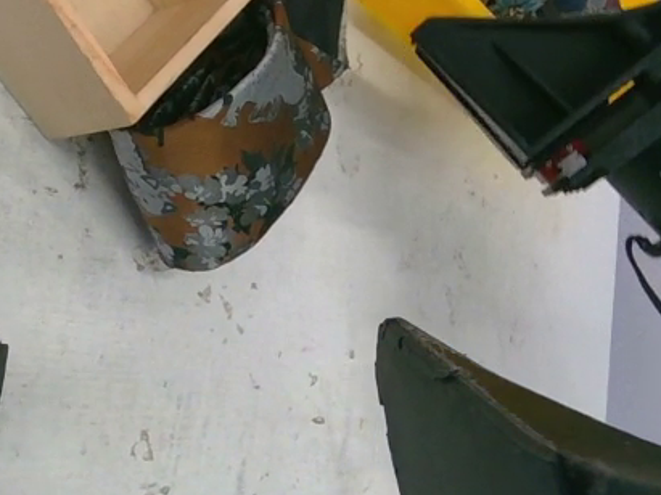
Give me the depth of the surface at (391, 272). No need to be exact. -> 44 centimetres
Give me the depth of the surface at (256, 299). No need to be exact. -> 34 centimetres
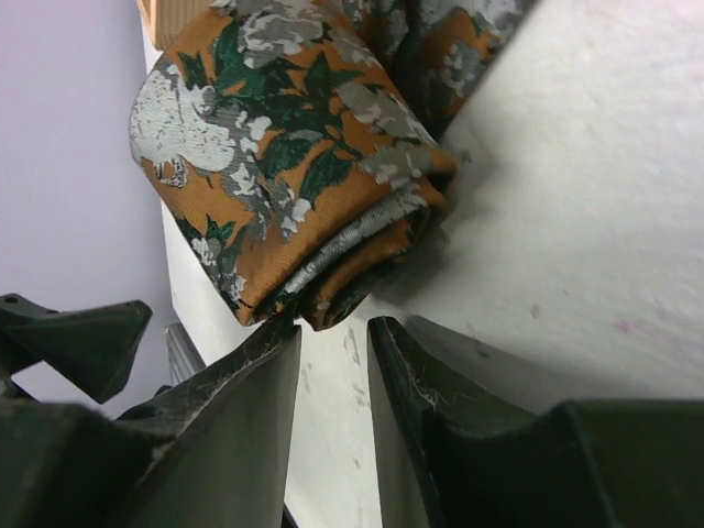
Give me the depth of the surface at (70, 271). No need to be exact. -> 59 centimetres
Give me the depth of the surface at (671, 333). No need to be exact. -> 8 centimetres
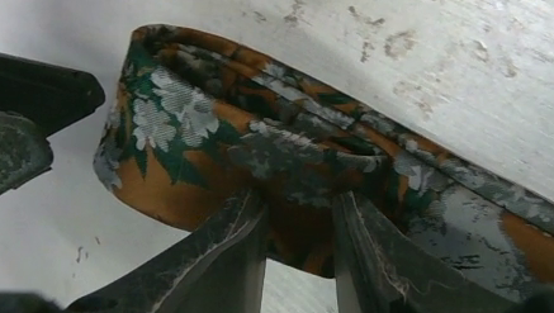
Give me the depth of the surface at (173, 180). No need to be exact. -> 15 centimetres
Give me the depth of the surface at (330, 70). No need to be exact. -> 17 centimetres
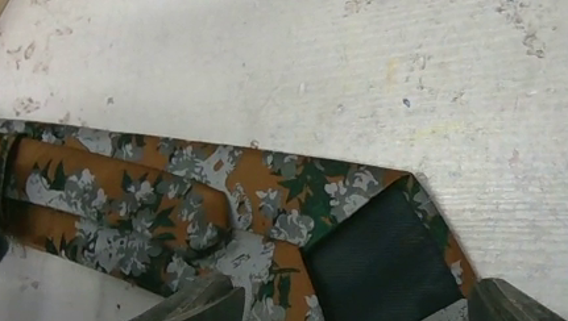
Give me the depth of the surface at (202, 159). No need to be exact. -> 27 centimetres
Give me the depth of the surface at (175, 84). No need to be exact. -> 29 centimetres
